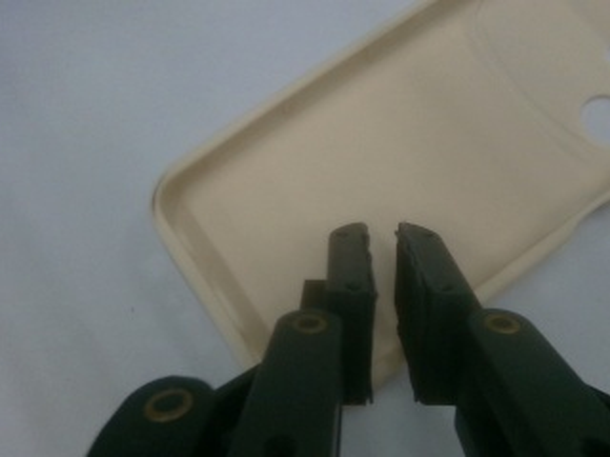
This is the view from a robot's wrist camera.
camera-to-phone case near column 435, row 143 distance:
12.5 centimetres
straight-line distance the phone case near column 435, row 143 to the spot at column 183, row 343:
9.5 centimetres
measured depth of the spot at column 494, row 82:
12.6 centimetres
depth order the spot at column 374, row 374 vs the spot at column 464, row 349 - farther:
the spot at column 374, row 374
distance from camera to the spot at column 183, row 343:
12.2 centimetres
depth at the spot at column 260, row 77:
13.8 centimetres
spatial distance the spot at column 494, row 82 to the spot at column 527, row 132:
1.9 centimetres
